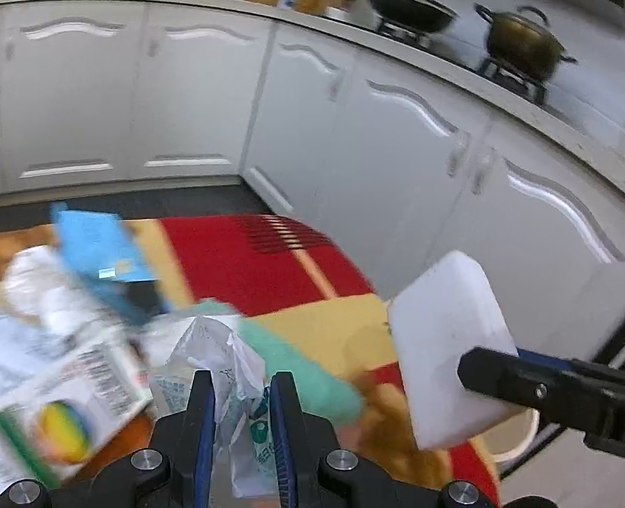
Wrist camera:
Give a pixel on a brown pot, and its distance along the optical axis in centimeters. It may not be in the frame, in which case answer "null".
523,37, 82.7 centimetres

